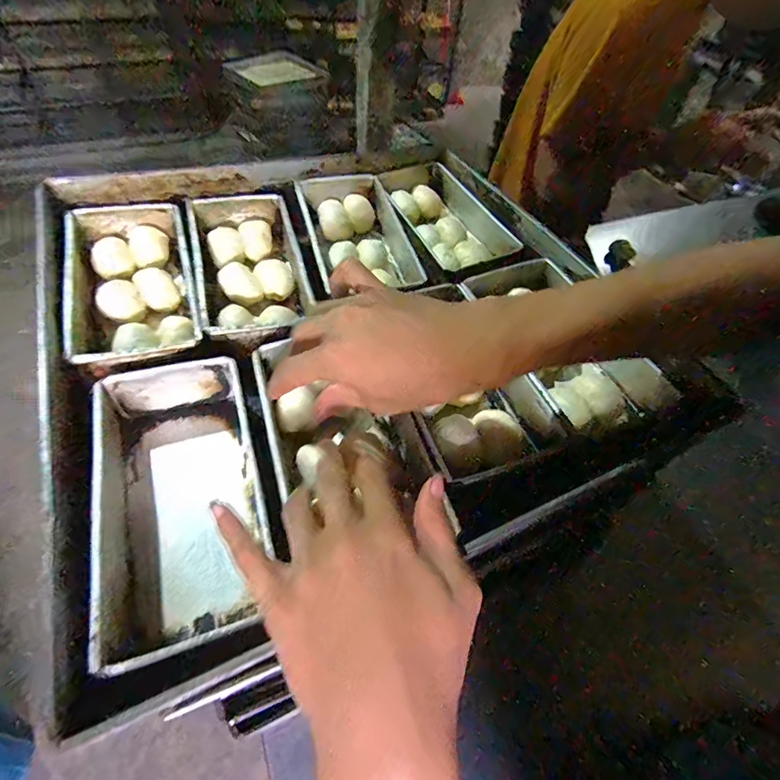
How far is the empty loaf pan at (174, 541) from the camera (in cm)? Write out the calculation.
Edges: (180, 363), (180, 654)
Actual size: about 19.8 cm
Size in pixels = 654 - 363 = 291 px
Focal length: about 450 px
Distance from the camera = focal length * actual size / size in pixels = 450 * 19.8 / 291 = 30.6 cm
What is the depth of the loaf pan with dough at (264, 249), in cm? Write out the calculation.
Edges: (231, 196), (253, 348)
Actual size: about 15.6 cm
Size in pixels = sqrt((253 - 231)^2 + (348 - 196)^2) = 154 px
Distance from the camera = focal length * actual size / size in pixels = 450 * 15.6 / 154 = 45.6 cm
